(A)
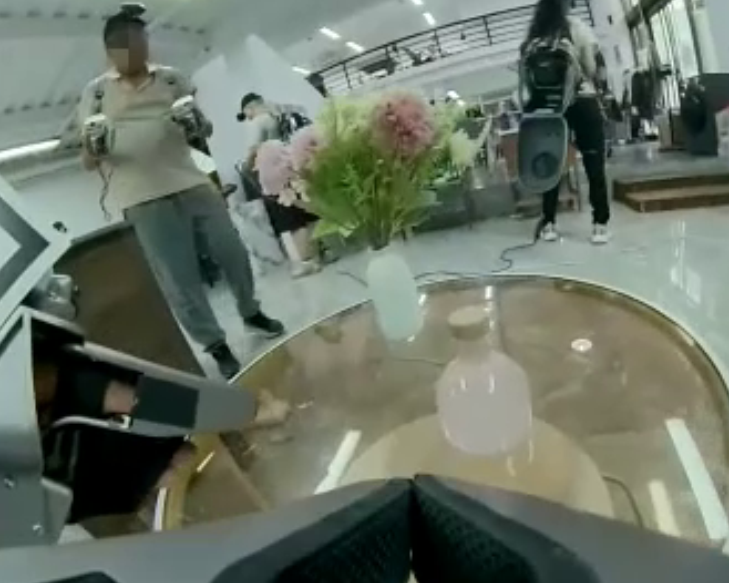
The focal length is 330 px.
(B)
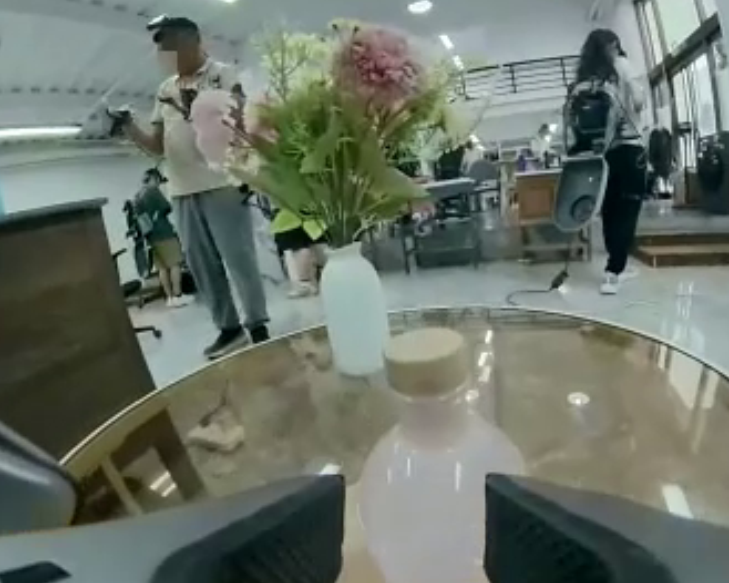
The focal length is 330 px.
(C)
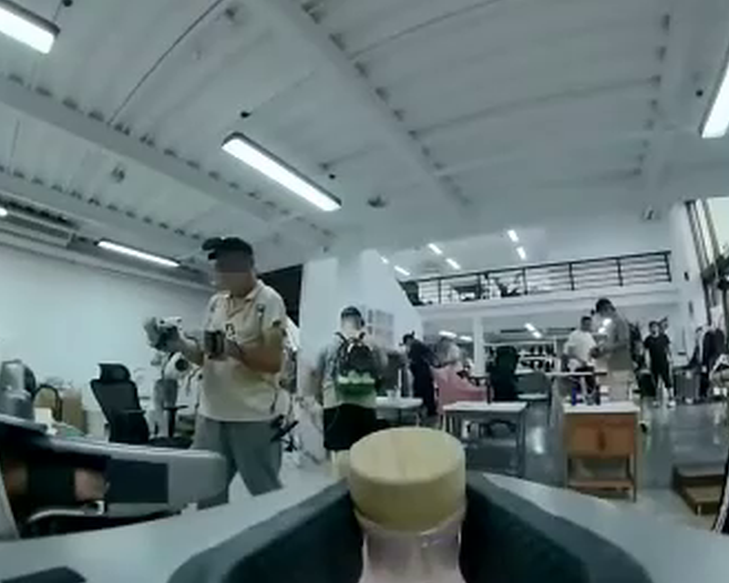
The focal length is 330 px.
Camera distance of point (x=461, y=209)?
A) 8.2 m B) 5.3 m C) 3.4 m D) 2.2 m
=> C) 3.4 m
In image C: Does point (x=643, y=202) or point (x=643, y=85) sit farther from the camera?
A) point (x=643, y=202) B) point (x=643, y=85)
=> A) point (x=643, y=202)
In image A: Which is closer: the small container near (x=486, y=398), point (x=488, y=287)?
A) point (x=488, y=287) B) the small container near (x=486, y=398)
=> B) the small container near (x=486, y=398)
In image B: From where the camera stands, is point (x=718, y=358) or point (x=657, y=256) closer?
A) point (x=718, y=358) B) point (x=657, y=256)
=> A) point (x=718, y=358)
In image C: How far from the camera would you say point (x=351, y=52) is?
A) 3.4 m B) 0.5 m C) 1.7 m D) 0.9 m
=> C) 1.7 m
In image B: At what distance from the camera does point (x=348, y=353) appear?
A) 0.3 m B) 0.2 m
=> A) 0.3 m
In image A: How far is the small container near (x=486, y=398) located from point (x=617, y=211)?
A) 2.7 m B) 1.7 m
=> A) 2.7 m
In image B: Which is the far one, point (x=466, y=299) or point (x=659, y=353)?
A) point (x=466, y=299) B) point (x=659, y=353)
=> A) point (x=466, y=299)
